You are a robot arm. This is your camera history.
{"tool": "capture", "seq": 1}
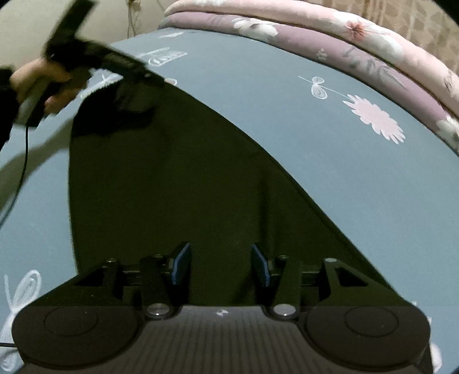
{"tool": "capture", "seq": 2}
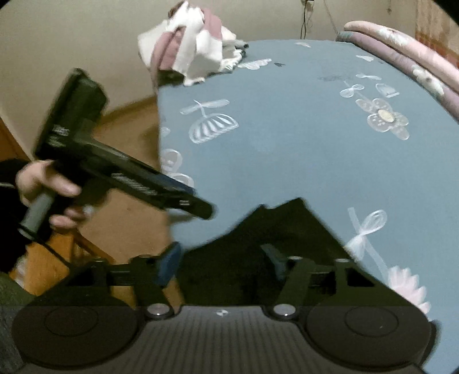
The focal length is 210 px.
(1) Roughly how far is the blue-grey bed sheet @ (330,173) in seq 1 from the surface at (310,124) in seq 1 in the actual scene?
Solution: 9.6 centimeters
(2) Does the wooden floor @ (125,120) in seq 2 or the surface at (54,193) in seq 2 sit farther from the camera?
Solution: The wooden floor @ (125,120) in seq 2
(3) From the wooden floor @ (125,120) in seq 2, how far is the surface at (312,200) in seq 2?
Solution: 145.1 centimeters
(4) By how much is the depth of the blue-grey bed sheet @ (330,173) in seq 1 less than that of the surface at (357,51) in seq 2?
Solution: 49.6 centimeters
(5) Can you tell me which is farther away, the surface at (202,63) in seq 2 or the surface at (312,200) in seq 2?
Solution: The surface at (202,63) in seq 2
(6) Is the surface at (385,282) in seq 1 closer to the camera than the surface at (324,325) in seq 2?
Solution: No
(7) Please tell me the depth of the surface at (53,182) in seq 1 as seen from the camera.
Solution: 20.2 centimeters
